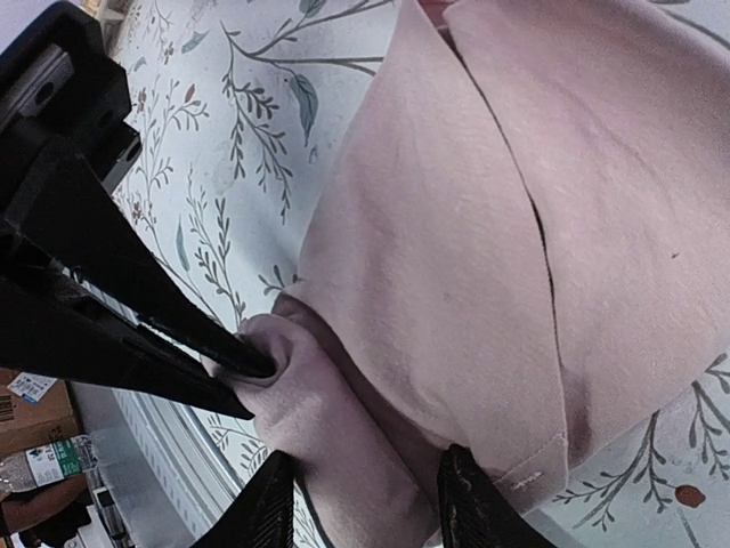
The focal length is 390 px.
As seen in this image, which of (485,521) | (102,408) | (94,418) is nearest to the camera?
(485,521)

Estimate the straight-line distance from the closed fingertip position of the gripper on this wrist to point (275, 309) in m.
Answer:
0.059

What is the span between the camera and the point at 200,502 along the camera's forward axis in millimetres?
208

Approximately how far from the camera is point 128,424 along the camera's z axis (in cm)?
29.1

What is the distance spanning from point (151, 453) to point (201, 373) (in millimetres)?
248

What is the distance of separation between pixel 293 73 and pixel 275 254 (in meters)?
0.064

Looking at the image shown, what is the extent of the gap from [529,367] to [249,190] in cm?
11.4

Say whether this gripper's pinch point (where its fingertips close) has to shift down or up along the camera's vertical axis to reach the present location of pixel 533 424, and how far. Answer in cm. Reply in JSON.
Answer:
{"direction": "up", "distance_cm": 1.9}

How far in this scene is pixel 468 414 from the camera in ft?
0.276

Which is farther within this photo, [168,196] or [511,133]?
[168,196]

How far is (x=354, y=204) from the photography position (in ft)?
0.334

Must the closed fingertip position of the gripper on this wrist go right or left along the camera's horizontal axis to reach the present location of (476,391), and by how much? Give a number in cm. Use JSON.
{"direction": "right", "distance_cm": 2.3}

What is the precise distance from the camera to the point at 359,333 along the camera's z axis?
0.330 ft

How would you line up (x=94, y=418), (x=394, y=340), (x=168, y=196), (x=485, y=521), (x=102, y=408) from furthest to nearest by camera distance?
(x=94, y=418)
(x=102, y=408)
(x=168, y=196)
(x=394, y=340)
(x=485, y=521)

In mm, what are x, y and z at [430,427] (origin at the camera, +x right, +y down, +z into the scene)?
(16, 39, 92)

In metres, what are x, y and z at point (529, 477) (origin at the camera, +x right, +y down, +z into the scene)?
(0.038, 0.048, 0.076)

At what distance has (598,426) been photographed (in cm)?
6.9

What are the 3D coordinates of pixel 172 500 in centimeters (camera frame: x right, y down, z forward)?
(-15.3, 18.1, 24.4)

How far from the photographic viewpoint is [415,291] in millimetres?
93

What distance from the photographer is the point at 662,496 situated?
61mm

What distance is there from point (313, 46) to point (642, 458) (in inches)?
5.89

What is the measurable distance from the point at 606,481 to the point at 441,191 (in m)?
0.079

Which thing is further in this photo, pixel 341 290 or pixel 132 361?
pixel 341 290

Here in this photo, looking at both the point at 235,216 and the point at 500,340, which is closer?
the point at 500,340

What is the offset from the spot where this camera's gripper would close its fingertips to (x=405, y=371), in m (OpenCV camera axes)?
(0.008, -0.027, 0.001)

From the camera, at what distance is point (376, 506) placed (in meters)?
0.087

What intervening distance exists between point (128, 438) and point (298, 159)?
339mm
